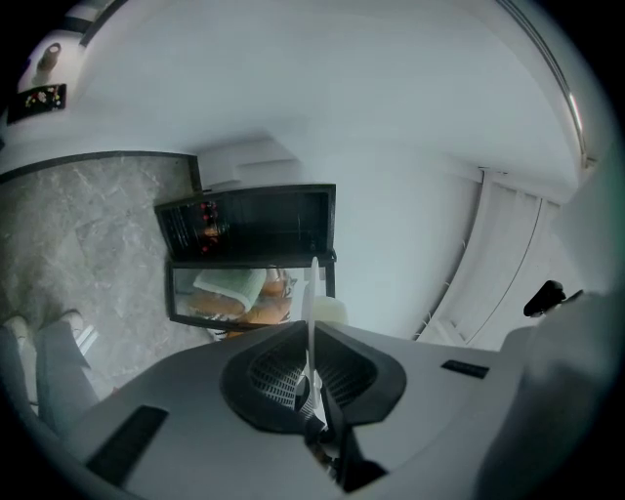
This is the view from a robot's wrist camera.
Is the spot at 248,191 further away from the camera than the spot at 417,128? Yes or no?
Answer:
No
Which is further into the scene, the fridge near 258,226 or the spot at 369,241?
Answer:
The spot at 369,241
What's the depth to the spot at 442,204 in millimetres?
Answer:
Around 1057 mm
